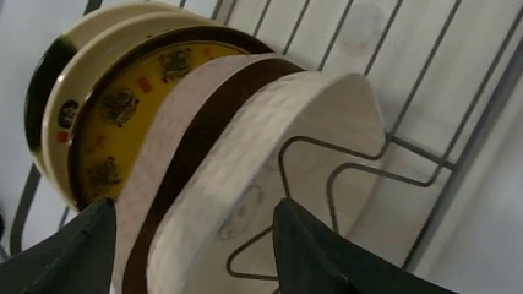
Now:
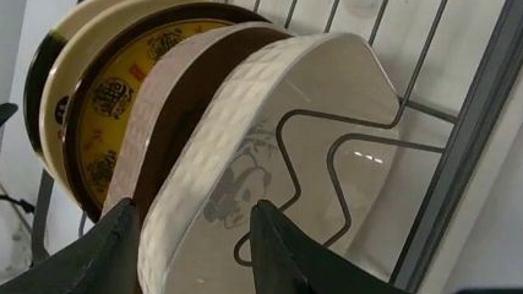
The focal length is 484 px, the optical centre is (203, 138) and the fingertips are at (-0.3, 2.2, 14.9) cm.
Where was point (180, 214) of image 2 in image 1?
[200, 224]
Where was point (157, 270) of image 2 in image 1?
[173, 276]
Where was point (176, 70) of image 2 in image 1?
[203, 90]
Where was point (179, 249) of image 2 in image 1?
[198, 257]
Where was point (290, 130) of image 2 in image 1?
[291, 154]
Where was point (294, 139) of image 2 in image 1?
[292, 162]
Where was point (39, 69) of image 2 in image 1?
[46, 73]
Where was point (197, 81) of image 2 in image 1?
[220, 102]
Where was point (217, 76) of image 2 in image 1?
[238, 99]
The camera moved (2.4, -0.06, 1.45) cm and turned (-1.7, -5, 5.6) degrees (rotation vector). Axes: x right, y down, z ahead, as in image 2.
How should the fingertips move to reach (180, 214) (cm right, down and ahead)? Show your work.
Same point in image 1: (200, 224)
Lens distortion: small
Corrected for the turn = (200, 224) rotated by (1.7, 5, -5.6) degrees = (250, 207)
Parallax in x = 250 - 180 = 70 px
Pixels from centre = 250 - 203 = 47 px
Depth = (focal length * move right - pixels from centre * move ahead) / parallax = (484 * 2.4 - 47 * 1.45) / 70 = (1161.6 - 68.15) / 70 = 1093.45 / 70 = 15.6 cm
Right of the camera = (x - centre x) * depth / focal length = (180 - 203) * 15.6 / 484 = -0.7 cm
Down from the camera = (y - centre y) * depth / focal length = (214 - 138) * 15.6 / 484 = 2.4 cm
From the fingertips = (right, down, depth) - fingertips = (-0.7, 2.4, 15.6) - (-0.3, 2.2, 14.9) = (-0.4, 0.2, 0.7) cm
Would closing now pinch that exact spot? yes
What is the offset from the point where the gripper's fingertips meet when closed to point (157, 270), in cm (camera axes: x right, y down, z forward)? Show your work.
Same point in image 1: (173, 276)
Lens distortion: small
Corrected for the turn = (173, 276) rotated by (1.7, 5, -5.6) degrees = (228, 261)
Parallax in x = 228 - 157 = 71 px
Pixels from centre = 228 - 203 = 25 px
Depth = (focal length * move right - pixels from centre * move ahead) / parallax = (484 * 2.4 - 25 * 1.45) / 71 = (1161.6 - 36.25) / 71 = 1125.35 / 71 = 15.8 cm
Right of the camera = (x - centre x) * depth / focal length = (157 - 203) * 15.8 / 484 = -1.5 cm
Down from the camera = (y - centre y) * depth / focal length = (270 - 138) * 15.8 / 484 = 4.3 cm
From the fingertips = (right, down, depth) - fingertips = (-1.5, 4.3, 15.8) - (-0.3, 2.2, 14.9) = (-1.2, 2.1, 0.9) cm
Would closing now pinch that exact spot? no
